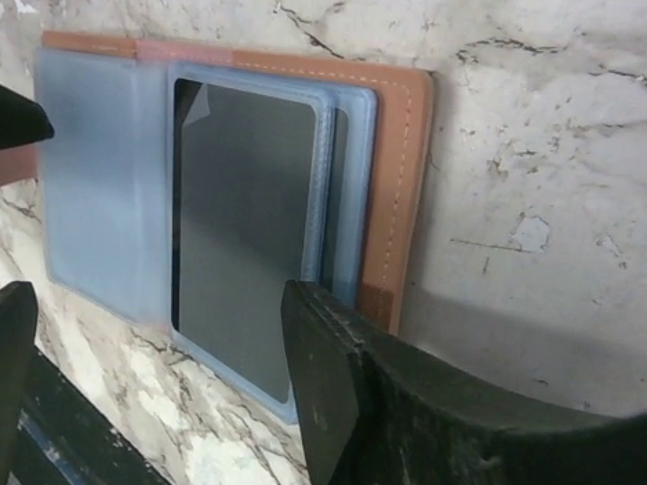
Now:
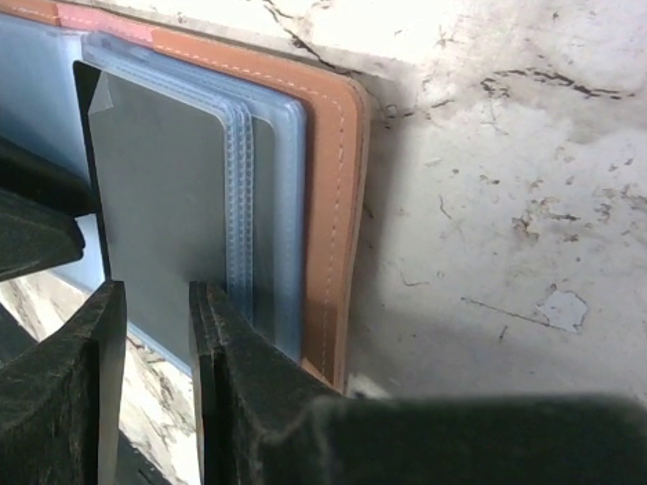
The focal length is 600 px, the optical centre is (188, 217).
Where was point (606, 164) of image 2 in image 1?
[552, 105]
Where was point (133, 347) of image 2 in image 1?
[154, 352]
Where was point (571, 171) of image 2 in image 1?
[528, 114]
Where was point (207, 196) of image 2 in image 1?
moved
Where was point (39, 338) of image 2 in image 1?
[59, 362]
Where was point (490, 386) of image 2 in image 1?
[478, 318]
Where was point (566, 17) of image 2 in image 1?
out of view
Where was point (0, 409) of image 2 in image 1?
on the gripper
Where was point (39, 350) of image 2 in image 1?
on the gripper
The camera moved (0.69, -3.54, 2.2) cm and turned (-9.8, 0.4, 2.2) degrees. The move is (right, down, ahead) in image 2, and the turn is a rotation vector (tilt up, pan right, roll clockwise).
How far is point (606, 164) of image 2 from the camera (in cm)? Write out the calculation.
Same point in image 1: (552, 105)
Lens distortion: small
Corrected for the turn = (552, 105) rotated by (9.8, -0.4, -2.2) degrees = (558, -20)
Parallax in y = -20 - 164 = -184 px
Pixels from centre = -20 - 217 = -237 px
Depth = (focal length * move down - pixels from centre * move ahead) / parallax = (600 * (-3.54) - (-237) * 2.2) / (-184) = (-2124 - (-521.4)) / (-184) = -1602.6 / (-184) = 8.7 cm
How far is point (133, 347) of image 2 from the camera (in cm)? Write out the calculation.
Same point in image 1: (154, 352)
Lens distortion: small
Corrected for the turn = (154, 352) rotated by (9.8, -0.4, -2.2) degrees = (154, 248)
Parallax in y = 248 - 347 = -99 px
Pixels from centre = 248 - 217 = 31 px
Depth = (focal length * move down - pixels from centre * move ahead) / parallax = (600 * (-3.54) - 31 * 2.2) / (-99) = (-2124 - 68.2) / (-99) = -2192.2 / (-99) = 22.1 cm
